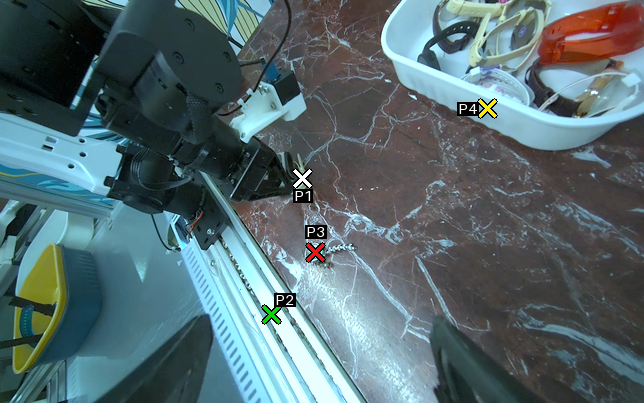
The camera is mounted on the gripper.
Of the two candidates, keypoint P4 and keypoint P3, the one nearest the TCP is keypoint P3.
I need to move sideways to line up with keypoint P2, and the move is 0.063 m left.
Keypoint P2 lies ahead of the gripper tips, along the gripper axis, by 0.151 m.
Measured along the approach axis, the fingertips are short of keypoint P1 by 0.255 m.
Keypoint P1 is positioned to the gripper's left.
